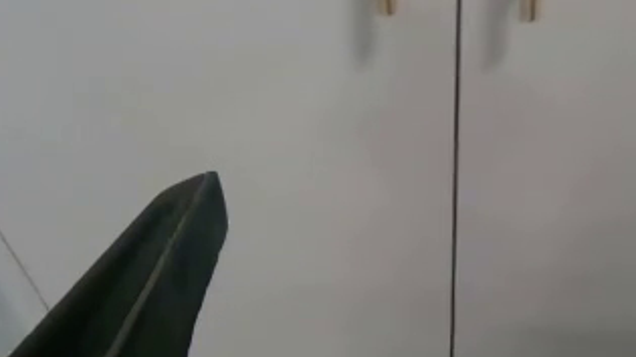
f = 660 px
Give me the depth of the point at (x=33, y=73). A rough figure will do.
about 50 cm
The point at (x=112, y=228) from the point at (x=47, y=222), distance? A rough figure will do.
about 6 cm
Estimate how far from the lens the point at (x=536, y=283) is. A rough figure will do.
about 55 cm
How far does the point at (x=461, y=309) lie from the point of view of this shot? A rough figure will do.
about 59 cm
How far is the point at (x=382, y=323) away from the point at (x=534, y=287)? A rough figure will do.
about 15 cm
